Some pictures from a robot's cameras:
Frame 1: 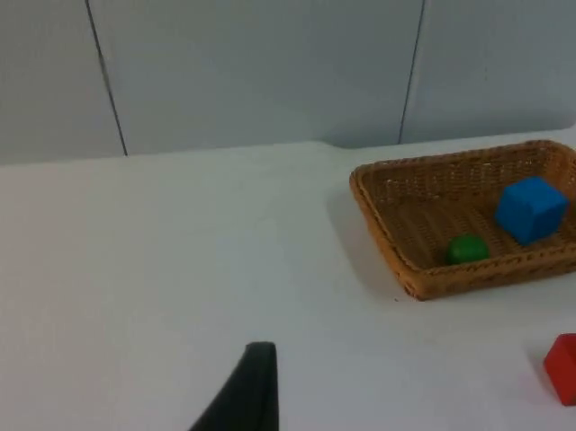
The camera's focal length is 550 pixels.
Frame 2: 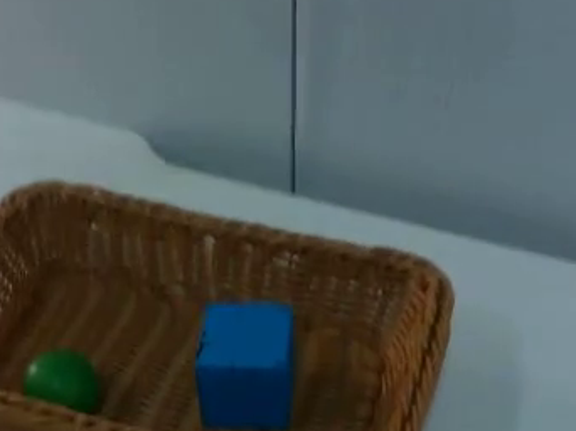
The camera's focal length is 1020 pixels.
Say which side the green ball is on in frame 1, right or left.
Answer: right
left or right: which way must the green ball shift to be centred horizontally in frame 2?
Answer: right
